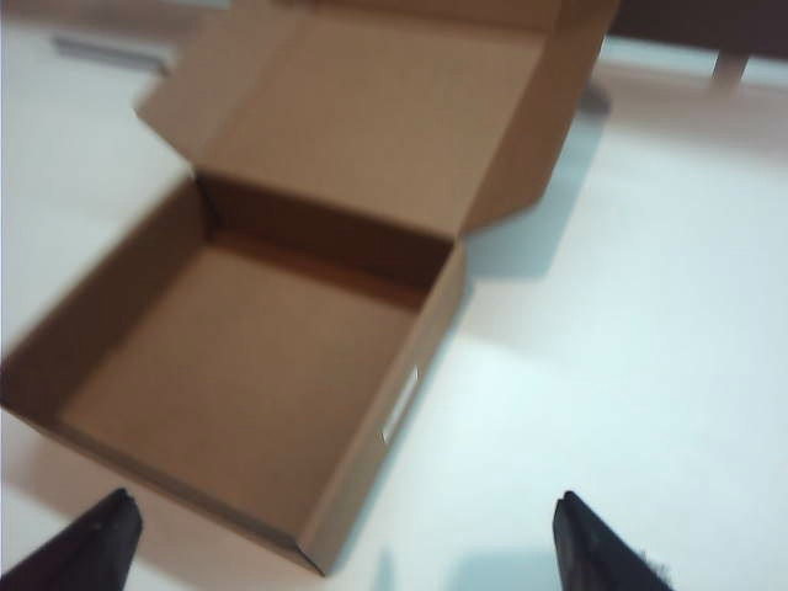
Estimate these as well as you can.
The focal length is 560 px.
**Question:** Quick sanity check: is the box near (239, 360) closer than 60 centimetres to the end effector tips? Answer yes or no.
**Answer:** Yes.

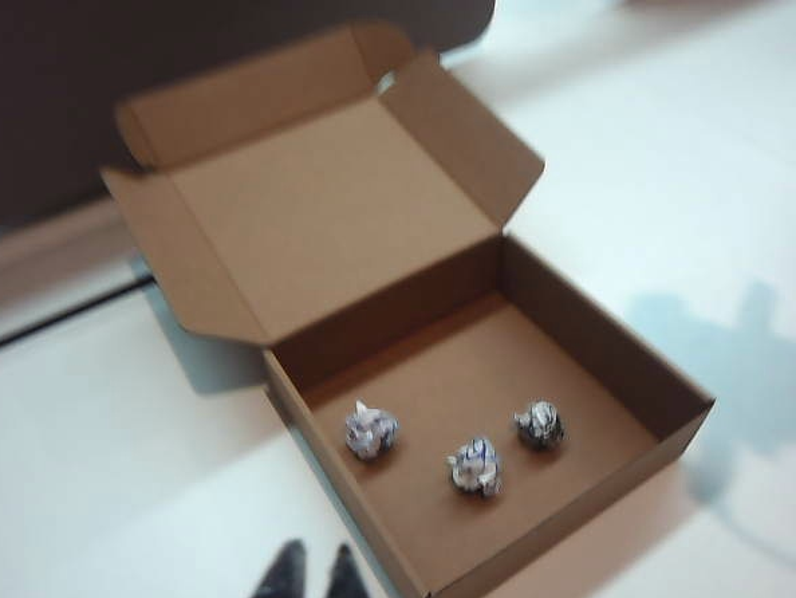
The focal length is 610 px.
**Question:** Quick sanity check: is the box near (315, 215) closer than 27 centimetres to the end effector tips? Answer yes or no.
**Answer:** No.

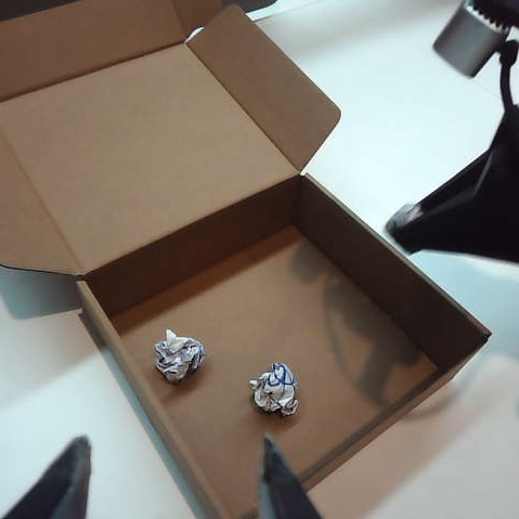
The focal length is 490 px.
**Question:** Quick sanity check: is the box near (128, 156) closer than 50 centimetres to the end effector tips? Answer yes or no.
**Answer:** Yes.

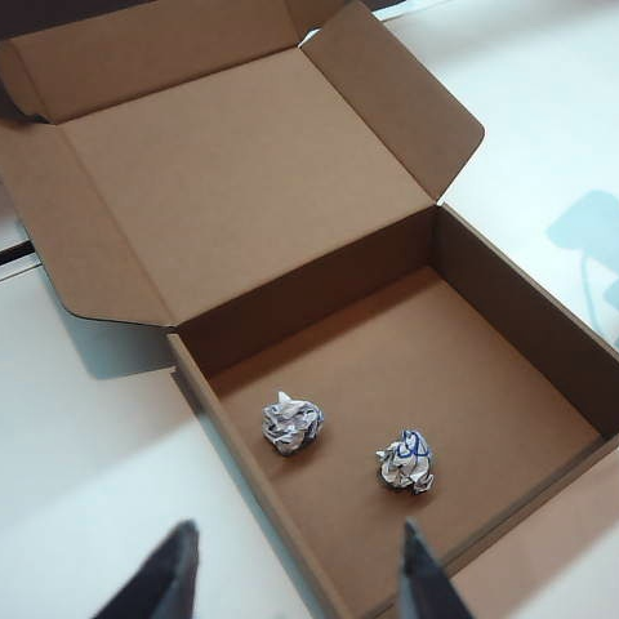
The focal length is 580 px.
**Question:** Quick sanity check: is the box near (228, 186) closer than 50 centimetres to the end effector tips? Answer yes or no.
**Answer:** Yes.

